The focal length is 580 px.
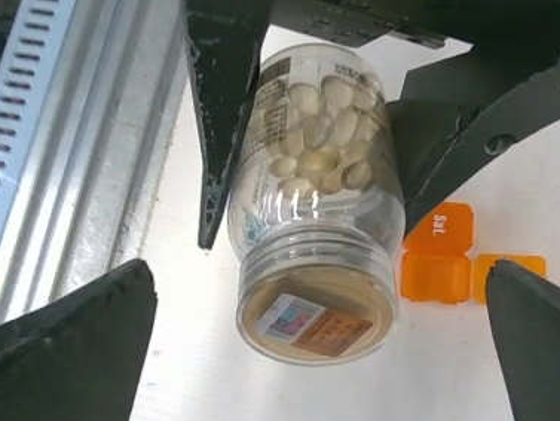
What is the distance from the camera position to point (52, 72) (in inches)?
15.56

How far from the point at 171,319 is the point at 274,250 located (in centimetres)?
23.5

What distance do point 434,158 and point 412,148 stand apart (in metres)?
0.015

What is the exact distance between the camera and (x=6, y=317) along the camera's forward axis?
14.45 inches

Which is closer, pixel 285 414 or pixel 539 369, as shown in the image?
pixel 539 369

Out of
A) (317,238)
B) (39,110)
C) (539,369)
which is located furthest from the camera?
(39,110)

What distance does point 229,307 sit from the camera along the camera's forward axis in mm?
354

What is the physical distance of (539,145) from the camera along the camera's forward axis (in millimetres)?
353

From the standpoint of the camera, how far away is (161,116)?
38.3cm

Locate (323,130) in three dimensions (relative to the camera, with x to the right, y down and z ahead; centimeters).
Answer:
(1.2, -2.2, 16.1)

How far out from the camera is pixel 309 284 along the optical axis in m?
0.131

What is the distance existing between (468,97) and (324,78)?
0.046m

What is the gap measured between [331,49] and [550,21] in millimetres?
77

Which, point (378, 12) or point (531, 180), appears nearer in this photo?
point (378, 12)

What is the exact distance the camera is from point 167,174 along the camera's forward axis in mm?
373

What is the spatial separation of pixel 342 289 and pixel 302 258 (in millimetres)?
12

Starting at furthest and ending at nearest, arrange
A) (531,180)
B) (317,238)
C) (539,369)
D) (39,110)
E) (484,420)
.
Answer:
(39,110)
(531,180)
(484,420)
(317,238)
(539,369)

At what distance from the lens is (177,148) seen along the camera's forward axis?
375 millimetres

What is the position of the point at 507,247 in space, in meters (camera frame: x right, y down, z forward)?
(0.139, 0.023, 0.344)

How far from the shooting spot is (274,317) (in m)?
0.139

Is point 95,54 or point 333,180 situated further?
point 95,54

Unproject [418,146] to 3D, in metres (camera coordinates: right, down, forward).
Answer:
(0.041, -0.019, 0.169)

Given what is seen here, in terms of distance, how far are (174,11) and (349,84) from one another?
259 millimetres
